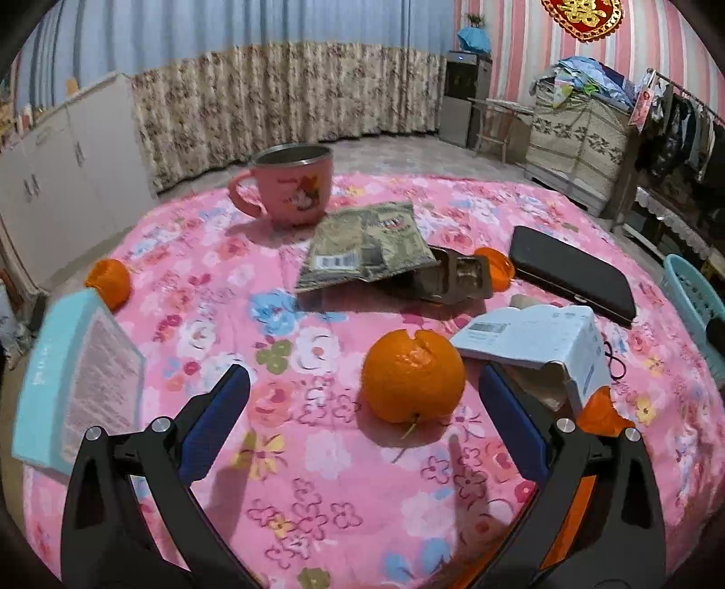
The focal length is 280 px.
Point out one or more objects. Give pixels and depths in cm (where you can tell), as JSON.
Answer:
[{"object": "crumpled snack wrapper", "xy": [369, 245], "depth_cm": 21.2}, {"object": "torn white carton", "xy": [535, 335], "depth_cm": 13.2}, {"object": "teal box", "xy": [77, 376]}, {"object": "whole orange", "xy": [413, 382], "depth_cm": 11.6}, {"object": "pink mug", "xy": [292, 188], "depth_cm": 23.2}, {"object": "brown plastic tray", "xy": [458, 277], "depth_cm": 20.4}]

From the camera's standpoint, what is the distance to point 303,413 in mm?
137

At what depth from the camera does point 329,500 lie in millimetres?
102

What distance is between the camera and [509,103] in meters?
1.821

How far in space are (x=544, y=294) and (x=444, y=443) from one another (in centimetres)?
16.0

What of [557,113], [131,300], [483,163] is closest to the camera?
[131,300]

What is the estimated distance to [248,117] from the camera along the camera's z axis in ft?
5.526

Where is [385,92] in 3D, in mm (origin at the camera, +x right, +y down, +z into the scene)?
(215, -1847, 2171)

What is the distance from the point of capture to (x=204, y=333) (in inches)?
6.80

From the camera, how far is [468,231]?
0.267 meters

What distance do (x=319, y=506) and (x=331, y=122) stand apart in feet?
8.406

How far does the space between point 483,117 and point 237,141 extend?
2.186 metres

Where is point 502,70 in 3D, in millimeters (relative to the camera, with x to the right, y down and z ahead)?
(1380, -2151, 1859)

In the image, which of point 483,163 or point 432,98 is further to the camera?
point 432,98

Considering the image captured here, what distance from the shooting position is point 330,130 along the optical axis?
217.6 cm

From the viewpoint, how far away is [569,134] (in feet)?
4.543

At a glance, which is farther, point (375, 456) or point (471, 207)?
point (471, 207)

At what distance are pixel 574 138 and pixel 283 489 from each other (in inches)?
92.02
